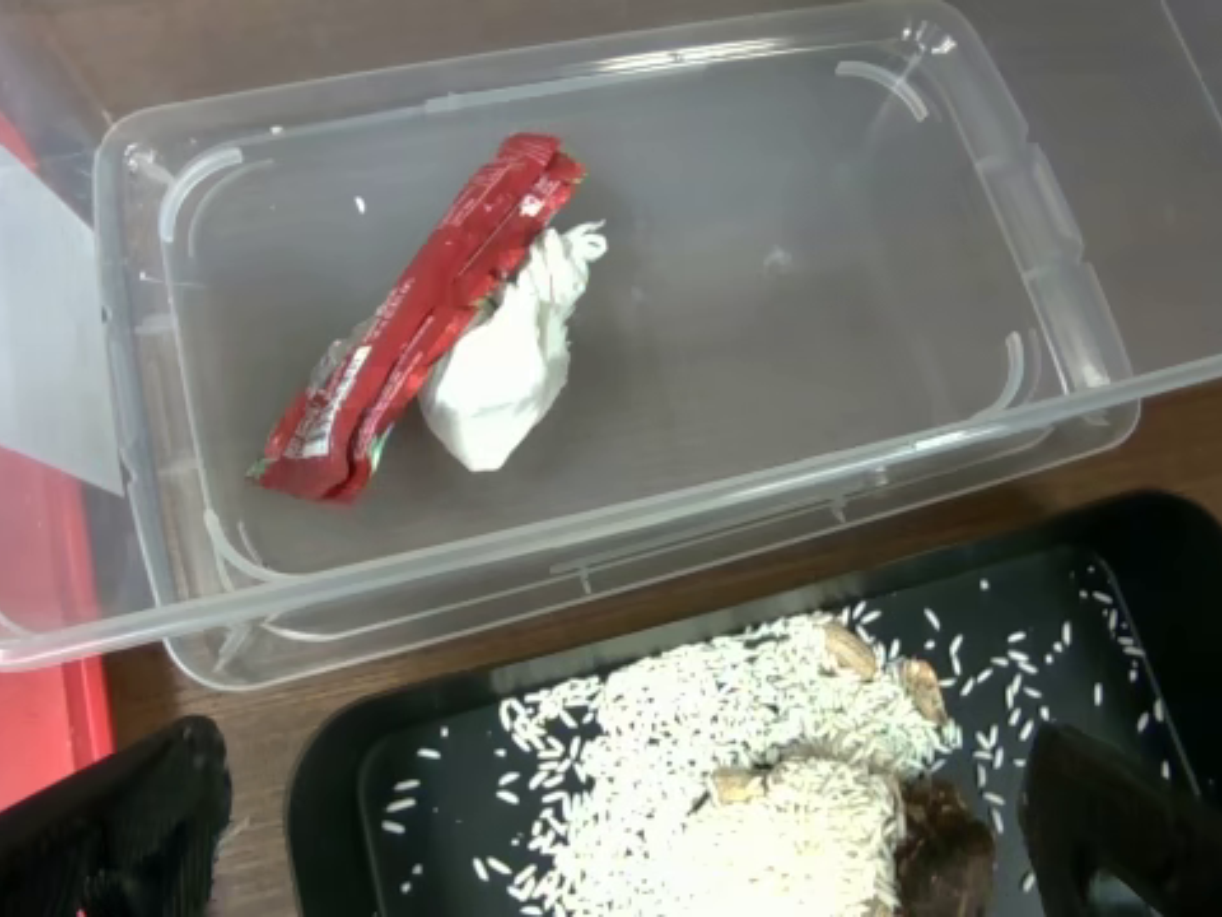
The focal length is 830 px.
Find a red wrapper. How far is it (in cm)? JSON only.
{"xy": [322, 449], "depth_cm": 20.9}
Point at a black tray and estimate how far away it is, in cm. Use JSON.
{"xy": [1131, 564], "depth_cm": 26.2}
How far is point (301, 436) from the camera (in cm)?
21.9
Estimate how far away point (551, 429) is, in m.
0.259
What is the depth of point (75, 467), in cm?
19.1
